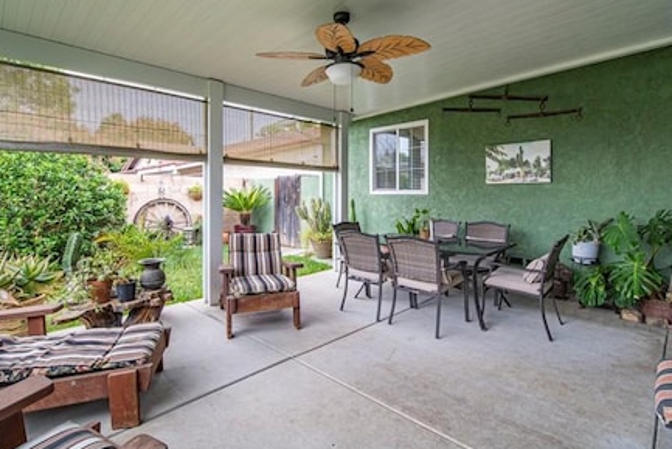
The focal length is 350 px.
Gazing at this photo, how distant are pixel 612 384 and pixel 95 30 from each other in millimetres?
5017

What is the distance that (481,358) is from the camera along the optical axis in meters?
2.95

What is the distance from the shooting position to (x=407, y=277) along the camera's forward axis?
3.61m

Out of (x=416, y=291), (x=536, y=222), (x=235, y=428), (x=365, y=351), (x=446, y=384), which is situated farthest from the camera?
(x=536, y=222)

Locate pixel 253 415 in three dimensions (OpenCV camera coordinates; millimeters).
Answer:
(-492, 1126, 2215)

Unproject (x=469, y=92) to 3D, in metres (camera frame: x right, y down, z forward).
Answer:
(1.99, -1.99, 4.97)

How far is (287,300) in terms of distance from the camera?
140 inches

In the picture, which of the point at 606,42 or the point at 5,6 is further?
the point at 606,42

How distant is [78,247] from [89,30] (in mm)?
2792

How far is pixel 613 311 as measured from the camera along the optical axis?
391 centimetres

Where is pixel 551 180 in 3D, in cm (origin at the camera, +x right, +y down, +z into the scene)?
(276, -59, 438)

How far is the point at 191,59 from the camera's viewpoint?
363 cm

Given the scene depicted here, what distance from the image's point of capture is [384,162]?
6.36 meters

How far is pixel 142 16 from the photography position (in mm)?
2746

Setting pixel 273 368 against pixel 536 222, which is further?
pixel 536 222

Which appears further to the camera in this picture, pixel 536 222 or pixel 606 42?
pixel 536 222

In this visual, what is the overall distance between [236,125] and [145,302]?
250 cm

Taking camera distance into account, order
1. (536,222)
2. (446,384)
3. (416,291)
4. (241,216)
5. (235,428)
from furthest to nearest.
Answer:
(241,216), (536,222), (416,291), (446,384), (235,428)

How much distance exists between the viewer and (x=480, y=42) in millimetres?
3313

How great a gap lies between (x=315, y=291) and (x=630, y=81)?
4510 mm

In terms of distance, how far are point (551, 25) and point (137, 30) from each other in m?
3.77

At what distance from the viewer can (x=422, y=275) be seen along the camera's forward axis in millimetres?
3459

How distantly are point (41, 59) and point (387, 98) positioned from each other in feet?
13.9
